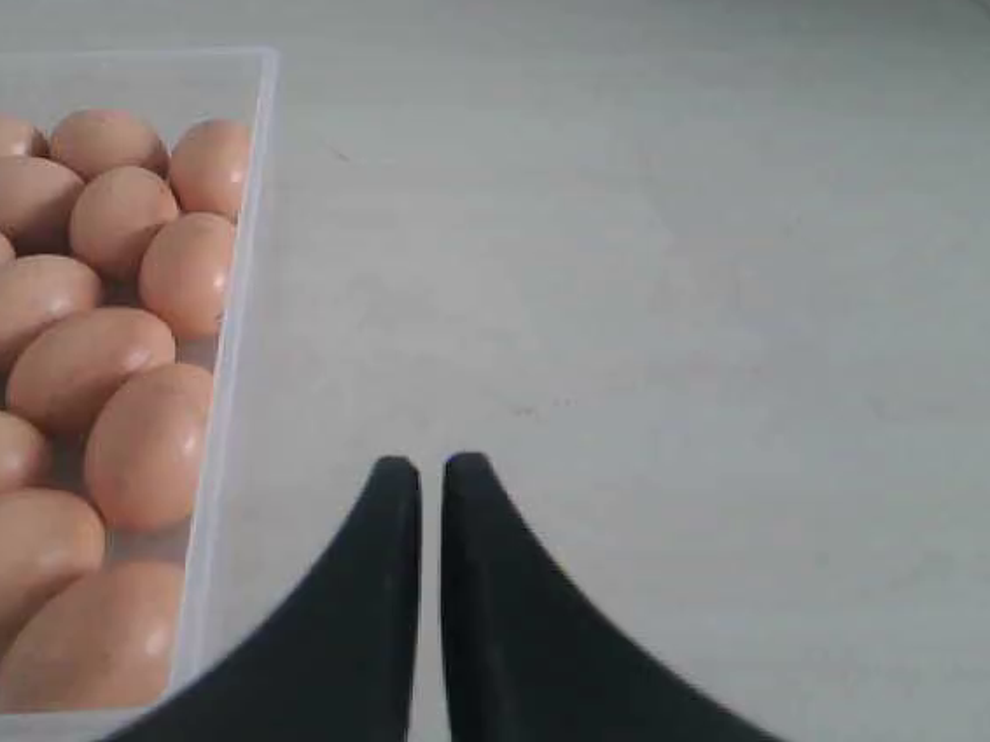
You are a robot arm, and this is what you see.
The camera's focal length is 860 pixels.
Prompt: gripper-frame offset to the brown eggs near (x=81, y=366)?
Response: It's 116 mm left, 55 mm down and 163 mm forward.

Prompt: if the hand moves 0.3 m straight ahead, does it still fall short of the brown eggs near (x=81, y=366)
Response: No.

